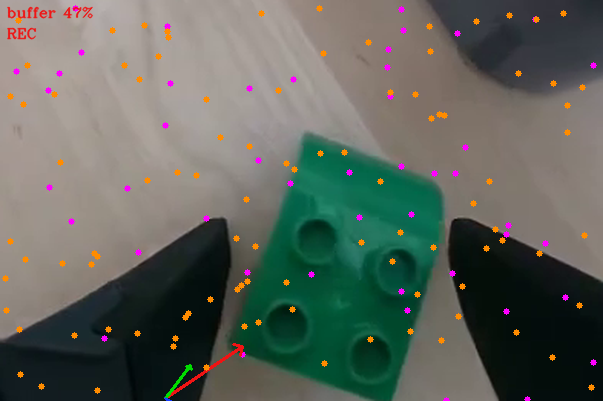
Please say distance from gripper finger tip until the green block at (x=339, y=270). Around 0.9 inches.
